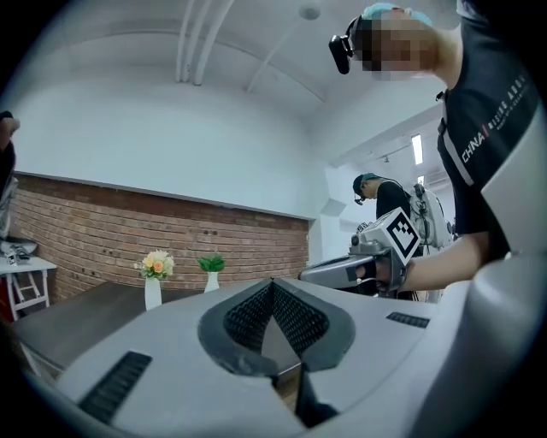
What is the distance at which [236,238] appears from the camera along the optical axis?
1.078m

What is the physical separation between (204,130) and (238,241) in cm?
105.3

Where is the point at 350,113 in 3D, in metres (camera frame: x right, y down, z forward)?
(0.992, -1.332, 1.239)

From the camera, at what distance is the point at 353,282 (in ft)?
0.458

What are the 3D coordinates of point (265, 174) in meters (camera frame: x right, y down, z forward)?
(-0.078, -0.406, 1.207)

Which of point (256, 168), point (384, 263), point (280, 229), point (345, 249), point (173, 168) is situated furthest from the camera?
point (345, 249)

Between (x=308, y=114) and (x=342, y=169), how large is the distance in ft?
4.019

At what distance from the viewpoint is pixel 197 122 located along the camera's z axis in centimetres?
92.9

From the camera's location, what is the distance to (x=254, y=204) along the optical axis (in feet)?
3.548

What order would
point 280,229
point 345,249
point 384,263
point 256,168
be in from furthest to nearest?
1. point 345,249
2. point 280,229
3. point 256,168
4. point 384,263

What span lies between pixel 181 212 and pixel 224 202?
0.352 m

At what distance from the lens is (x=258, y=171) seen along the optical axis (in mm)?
1173

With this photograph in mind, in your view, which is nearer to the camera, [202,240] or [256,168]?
[202,240]

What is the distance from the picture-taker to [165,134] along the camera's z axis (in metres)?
0.761

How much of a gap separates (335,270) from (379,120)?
1.763 meters

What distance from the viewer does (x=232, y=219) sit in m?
1.096

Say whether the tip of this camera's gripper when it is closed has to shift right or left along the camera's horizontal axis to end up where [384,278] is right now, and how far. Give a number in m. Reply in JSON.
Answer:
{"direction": "right", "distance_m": 0.144}

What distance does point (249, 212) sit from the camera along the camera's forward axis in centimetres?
119.3

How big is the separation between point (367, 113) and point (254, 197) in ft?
5.397

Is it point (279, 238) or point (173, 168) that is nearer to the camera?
point (173, 168)

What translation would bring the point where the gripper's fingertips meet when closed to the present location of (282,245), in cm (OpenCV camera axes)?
(8.5, 23.9, 120.7)

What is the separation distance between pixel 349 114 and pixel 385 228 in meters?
1.927

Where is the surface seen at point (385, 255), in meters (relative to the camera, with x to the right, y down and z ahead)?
(0.151, 0.051, 0.137)

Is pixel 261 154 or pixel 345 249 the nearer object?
pixel 261 154

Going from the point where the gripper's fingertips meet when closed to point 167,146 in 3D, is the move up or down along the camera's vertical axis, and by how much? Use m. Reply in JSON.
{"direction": "up", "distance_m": 0.605}

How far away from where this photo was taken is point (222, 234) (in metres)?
1.021

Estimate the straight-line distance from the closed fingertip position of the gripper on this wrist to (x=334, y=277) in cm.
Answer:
8.4
